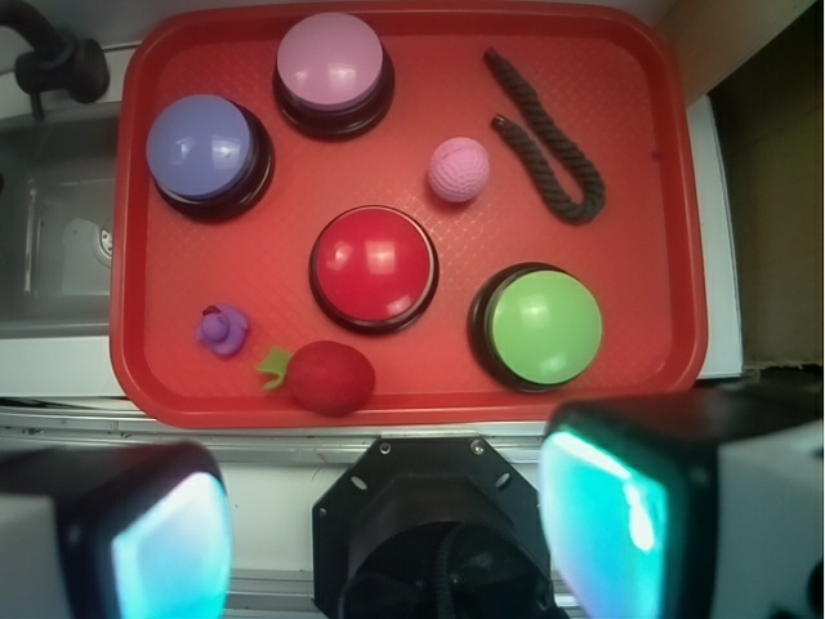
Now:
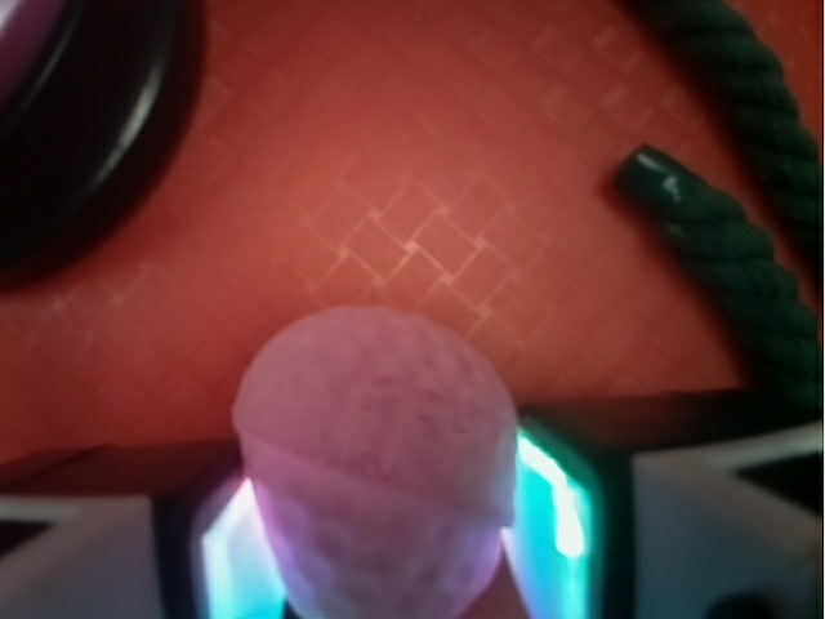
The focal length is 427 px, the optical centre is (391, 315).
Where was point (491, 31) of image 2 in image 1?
[465, 88]
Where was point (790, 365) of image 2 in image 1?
[532, 160]
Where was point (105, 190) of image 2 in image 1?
[376, 117]
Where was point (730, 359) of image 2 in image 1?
[524, 167]
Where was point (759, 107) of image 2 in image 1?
[528, 104]
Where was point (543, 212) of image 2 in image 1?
[475, 130]
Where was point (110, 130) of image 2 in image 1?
[381, 104]
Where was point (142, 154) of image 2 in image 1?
[382, 111]
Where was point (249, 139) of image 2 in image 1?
[406, 111]
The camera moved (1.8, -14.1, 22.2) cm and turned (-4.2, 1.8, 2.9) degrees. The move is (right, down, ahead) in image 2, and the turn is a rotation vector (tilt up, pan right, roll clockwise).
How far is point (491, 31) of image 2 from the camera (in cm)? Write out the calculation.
In image 1: (465, 88)
Lens distortion: too large to triangulate
Depth by eye ≈ 7.3 cm
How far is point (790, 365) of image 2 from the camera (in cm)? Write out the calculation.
In image 1: (532, 160)
Lens distortion: too large to triangulate
Depth by eye ≈ 6.2 cm
